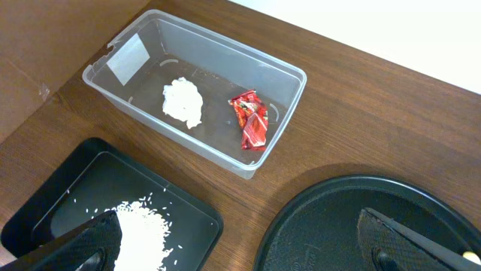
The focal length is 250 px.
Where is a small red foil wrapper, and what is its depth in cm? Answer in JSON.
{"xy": [249, 106], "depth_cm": 42.8}
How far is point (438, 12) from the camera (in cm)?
40.5
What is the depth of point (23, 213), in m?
0.352
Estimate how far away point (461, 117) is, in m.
0.459
